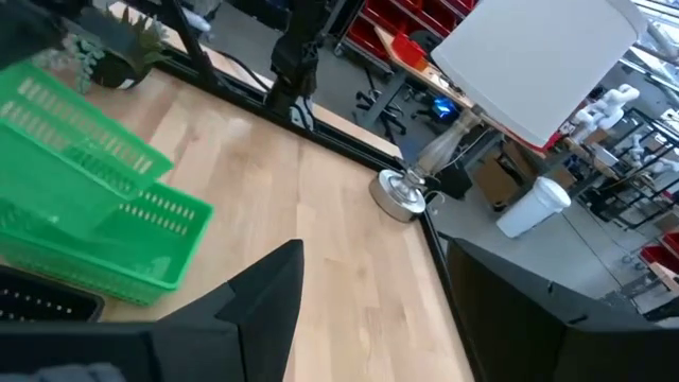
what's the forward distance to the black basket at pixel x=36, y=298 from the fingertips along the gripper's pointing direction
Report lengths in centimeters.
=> Around 10.7 centimeters forward.
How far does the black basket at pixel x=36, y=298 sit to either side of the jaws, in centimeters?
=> It's 23.1 centimeters to the left.
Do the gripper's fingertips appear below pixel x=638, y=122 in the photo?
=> Yes.
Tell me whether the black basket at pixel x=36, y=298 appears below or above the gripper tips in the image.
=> The black basket at pixel x=36, y=298 appears below the gripper tips in the image.
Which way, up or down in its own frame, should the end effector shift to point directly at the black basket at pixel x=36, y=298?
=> Move the gripper down.
